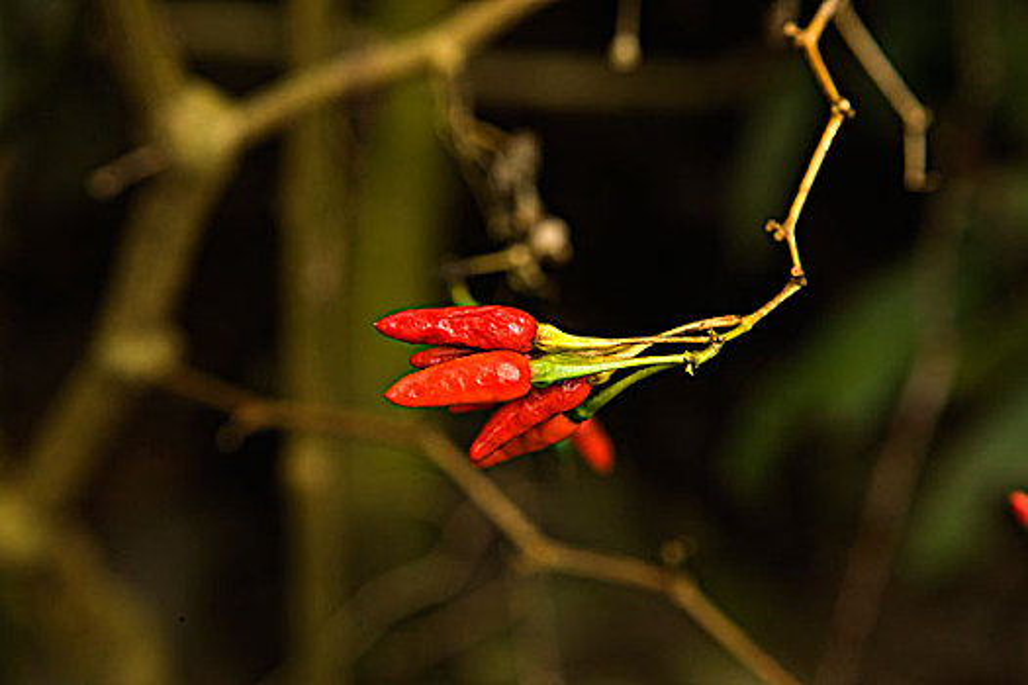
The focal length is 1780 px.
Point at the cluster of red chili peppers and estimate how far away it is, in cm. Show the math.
Position in the image: (514, 376)
Edge pixels: (376, 325), (604, 404)
Size in pixels = sqrt((604 - 376)^2 + (404 - 325)^2) = 241 px
Actual size ≈ 3.4 cm
Distance from the camera = focal length * actual size / size in pixels = 1780 * 3.4 / 241 = 25.1 cm
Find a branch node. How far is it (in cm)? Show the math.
Position in the image: (200, 128)
Edge pixels: (194, 81), (204, 171)
Size in pixels = sqrt((204 - 194)^2 + (171 - 81)^2) = 91 px
Actual size ≈ 2.0 cm
Distance from the camera = focal length * actual size / size in pixels = 1780 * 2.0 / 91 = 39.1 cm
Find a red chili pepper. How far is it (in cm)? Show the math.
Position in the image: (463, 327)
Edge pixels: (374, 323), (535, 329)
Size in pixels = sqrt((535 - 374)^2 + (329 - 323)^2) = 161 px
Actual size ≈ 2.3 cm
Distance from the camera = focal length * actual size / size in pixels = 1780 * 2.3 / 161 = 25.4 cm
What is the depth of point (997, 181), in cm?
46.4
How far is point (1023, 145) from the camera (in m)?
0.47
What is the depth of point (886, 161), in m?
0.52
